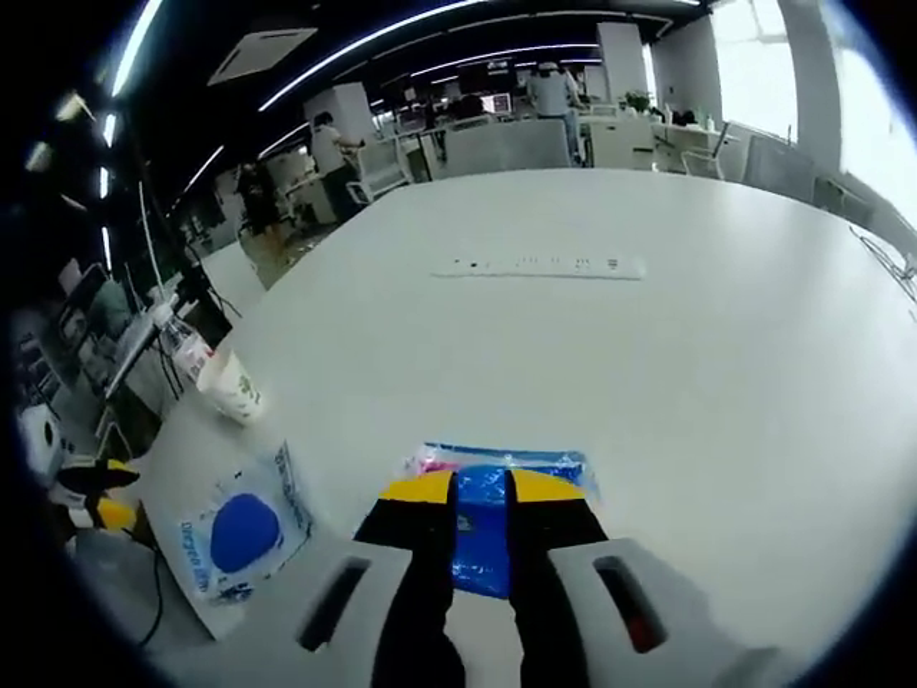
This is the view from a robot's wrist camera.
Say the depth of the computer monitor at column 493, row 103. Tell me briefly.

I'd estimate 2479 mm.

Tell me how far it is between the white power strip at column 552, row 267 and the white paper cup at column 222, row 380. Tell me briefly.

Estimated: 435 mm.

